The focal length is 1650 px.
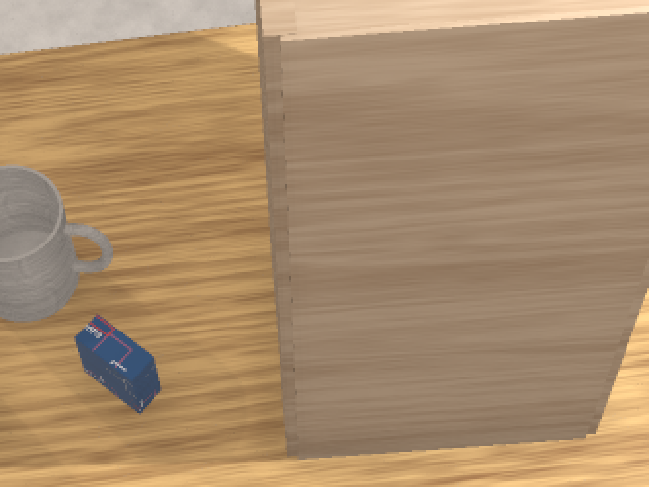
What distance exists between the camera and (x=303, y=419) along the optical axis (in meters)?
1.268

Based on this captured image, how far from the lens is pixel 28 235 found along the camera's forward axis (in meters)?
1.437

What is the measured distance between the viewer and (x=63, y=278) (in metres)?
1.377

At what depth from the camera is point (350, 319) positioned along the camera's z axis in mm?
1128

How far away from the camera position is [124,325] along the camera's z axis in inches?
55.03

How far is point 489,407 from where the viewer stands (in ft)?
4.191
